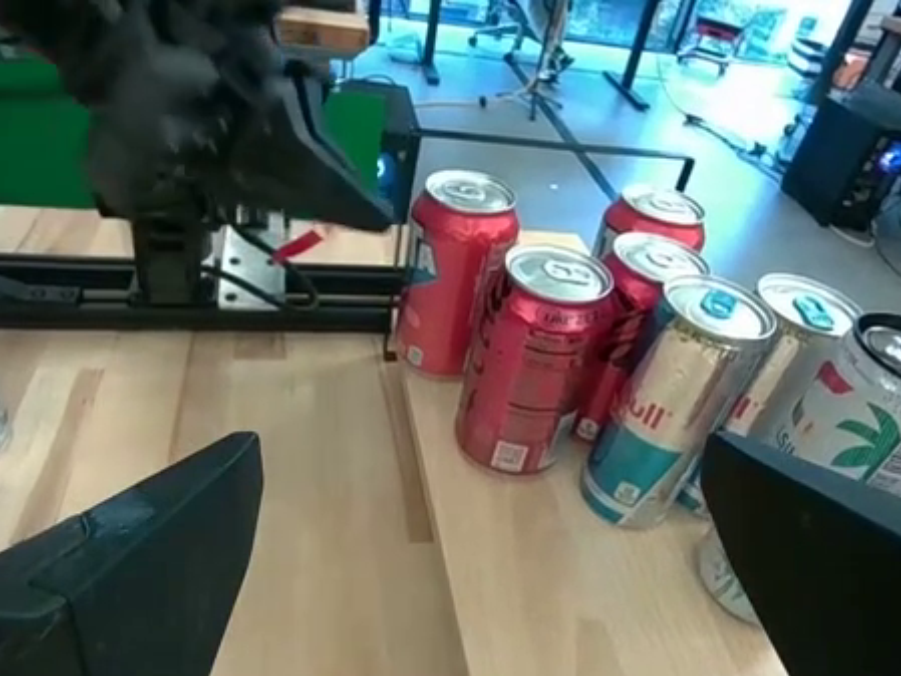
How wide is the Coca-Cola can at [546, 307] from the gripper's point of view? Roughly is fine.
Approximately 6cm.
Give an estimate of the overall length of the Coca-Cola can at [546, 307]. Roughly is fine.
Approximately 13cm.
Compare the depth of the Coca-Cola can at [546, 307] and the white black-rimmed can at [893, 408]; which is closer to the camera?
The white black-rimmed can.
